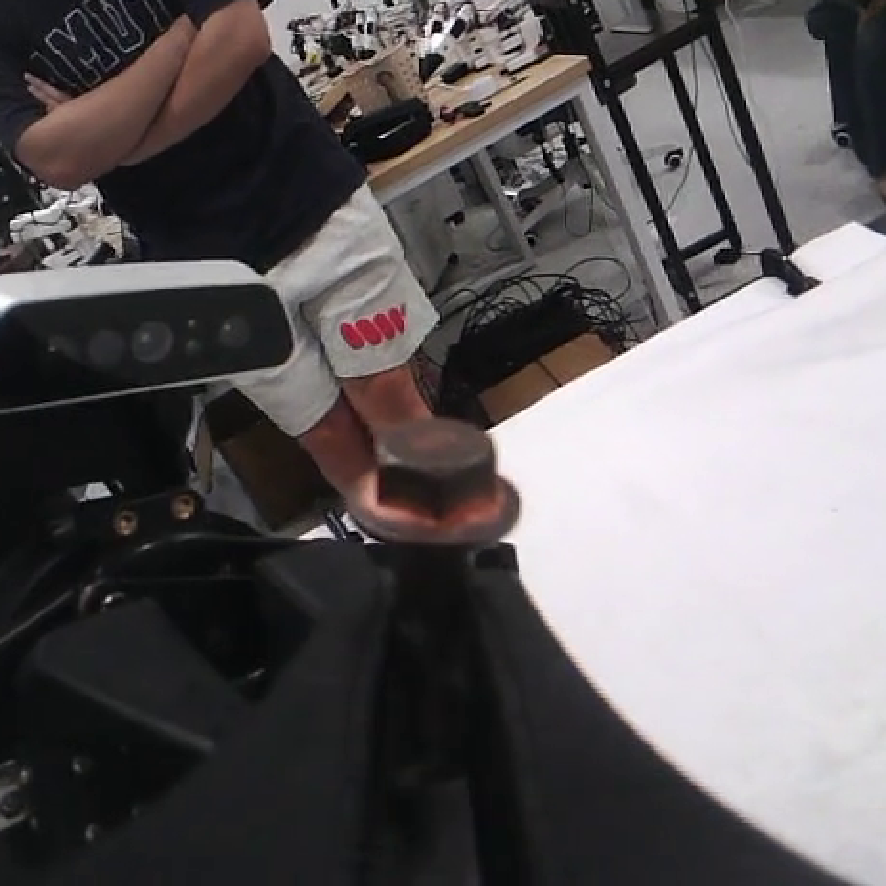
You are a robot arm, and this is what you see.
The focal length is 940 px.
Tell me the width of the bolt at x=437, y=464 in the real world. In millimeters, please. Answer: 12
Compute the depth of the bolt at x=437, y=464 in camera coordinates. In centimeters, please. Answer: 9.9
